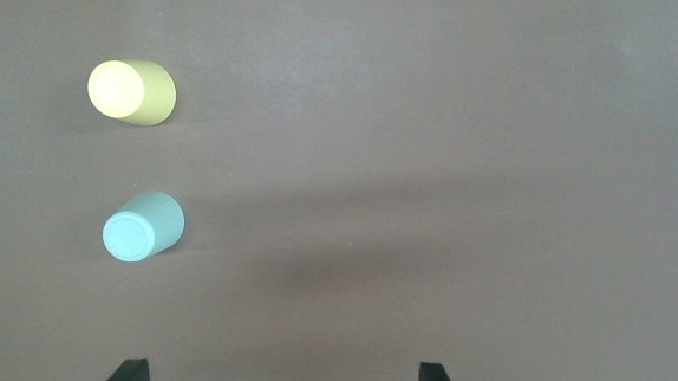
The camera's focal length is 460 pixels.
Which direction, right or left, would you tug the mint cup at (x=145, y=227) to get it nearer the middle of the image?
Right
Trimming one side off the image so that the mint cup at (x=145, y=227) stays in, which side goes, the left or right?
Right
